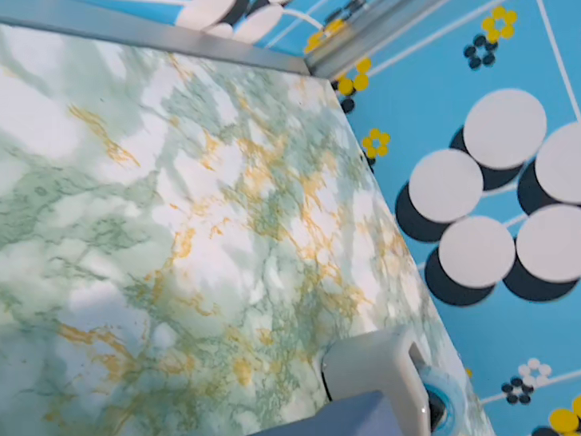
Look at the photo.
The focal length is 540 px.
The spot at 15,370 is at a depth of 155 mm.
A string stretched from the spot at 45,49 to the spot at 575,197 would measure 563 mm.
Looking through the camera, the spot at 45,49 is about 234 mm away.
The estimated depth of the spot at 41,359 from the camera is 165 mm.
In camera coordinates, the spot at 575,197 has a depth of 627 mm.
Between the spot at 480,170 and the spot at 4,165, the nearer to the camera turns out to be the spot at 4,165.
